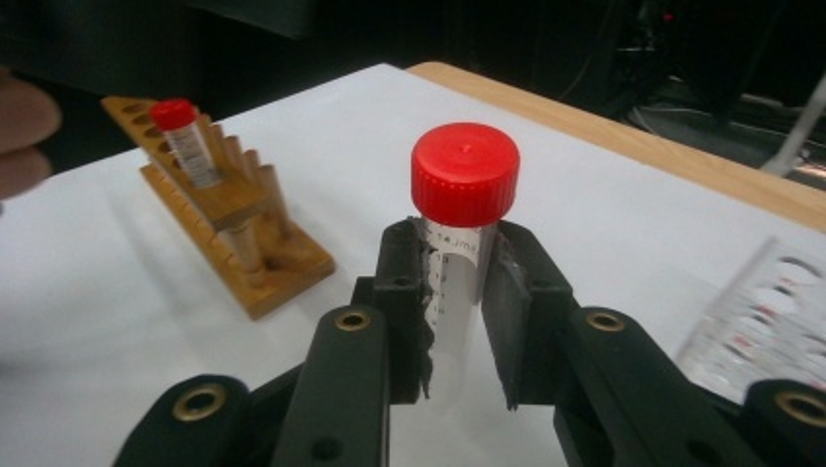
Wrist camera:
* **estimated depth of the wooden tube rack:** 23.2 centimeters.
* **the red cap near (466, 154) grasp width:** 1.7 centimeters.
